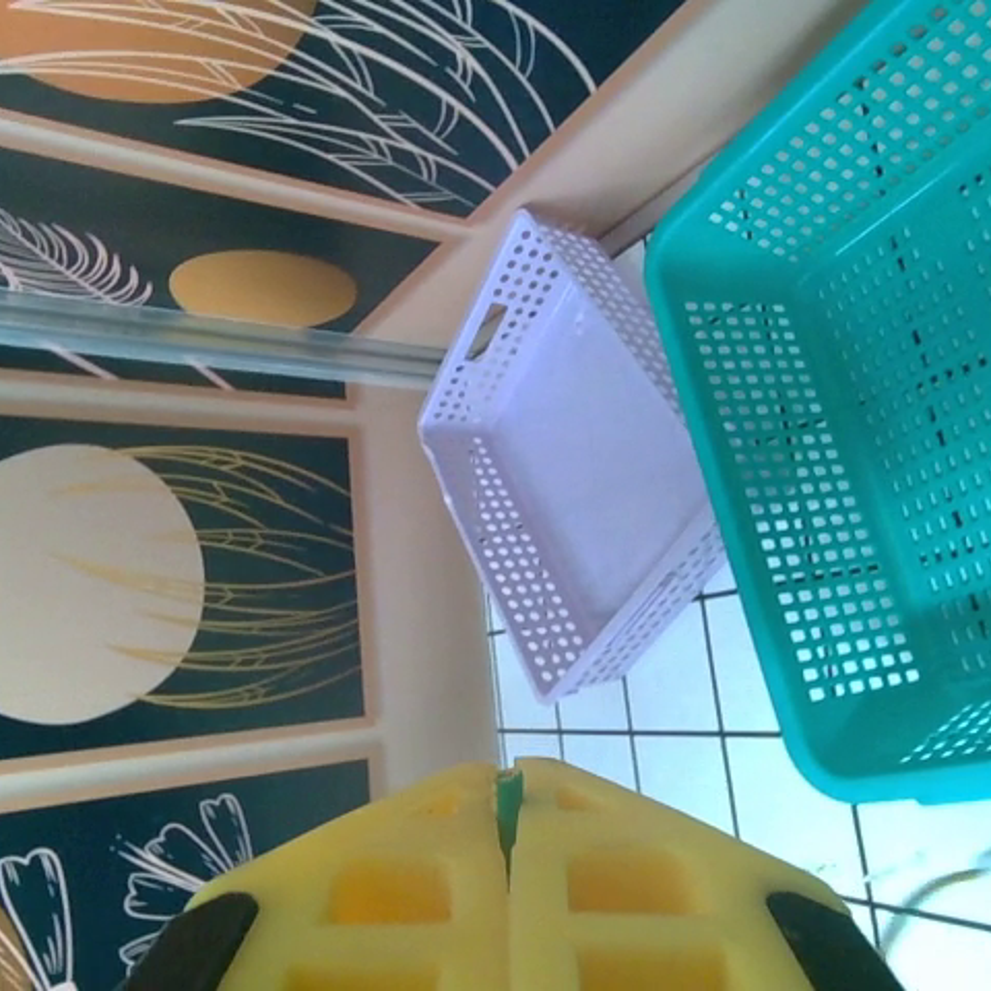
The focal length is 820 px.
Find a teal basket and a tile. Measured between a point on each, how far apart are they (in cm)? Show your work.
Teal basket: pixel (899, 283), depth ≈ 48.0 cm
Tile: pixel (789, 820), depth ≈ 54.2 cm
Difference across the image ≈ 34.5 cm
Depth difference = 54.2 − 48.0 = 6.2 cm
Straight-line distance = √(difference across the image² + depth difference²) = √(34.5² + 6.2²) = 35.1 cm
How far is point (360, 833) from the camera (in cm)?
7.3
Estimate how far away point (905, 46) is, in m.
0.397
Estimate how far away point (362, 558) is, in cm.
90.2
